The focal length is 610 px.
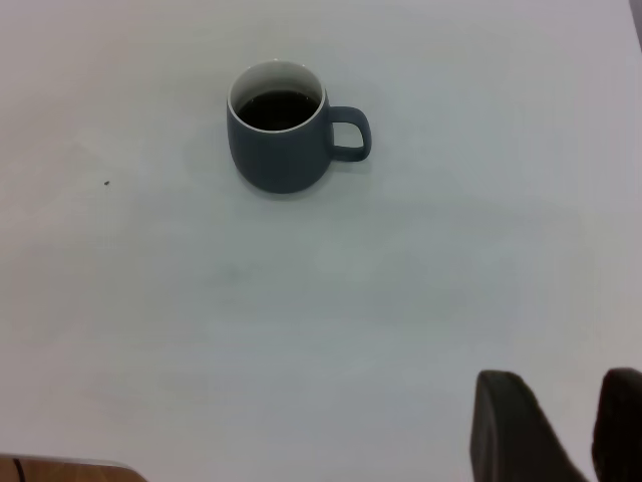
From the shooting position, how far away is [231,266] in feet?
1.775

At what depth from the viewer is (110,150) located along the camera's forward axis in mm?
599

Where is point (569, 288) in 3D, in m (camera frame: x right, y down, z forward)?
(0.222, 0.037, 0.540)

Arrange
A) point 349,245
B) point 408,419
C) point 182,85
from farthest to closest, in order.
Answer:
point 182,85 → point 349,245 → point 408,419

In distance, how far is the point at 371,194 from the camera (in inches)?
22.96

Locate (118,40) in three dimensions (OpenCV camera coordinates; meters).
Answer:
(-0.215, -0.225, 0.672)

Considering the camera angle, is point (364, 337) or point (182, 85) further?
point (182, 85)

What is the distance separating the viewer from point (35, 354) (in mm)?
498

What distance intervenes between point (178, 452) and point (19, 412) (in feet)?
0.421

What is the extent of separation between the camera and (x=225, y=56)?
66.6 cm

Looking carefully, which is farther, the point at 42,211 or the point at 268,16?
the point at 268,16

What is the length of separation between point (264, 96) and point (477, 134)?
0.731 feet

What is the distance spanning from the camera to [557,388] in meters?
0.496

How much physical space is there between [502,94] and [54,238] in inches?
18.39

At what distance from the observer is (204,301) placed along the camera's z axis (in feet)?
1.718

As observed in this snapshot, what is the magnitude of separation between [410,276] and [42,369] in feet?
1.032

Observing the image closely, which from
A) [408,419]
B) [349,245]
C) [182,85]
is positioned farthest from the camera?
[182,85]

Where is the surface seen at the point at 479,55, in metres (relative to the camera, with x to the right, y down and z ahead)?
(0.181, -0.210, 0.677)

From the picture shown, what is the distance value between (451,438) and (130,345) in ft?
0.874

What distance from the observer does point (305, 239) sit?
0.556 meters

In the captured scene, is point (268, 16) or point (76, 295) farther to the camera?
point (268, 16)

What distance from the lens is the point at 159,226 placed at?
22.02 inches

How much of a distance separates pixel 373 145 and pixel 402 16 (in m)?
0.191
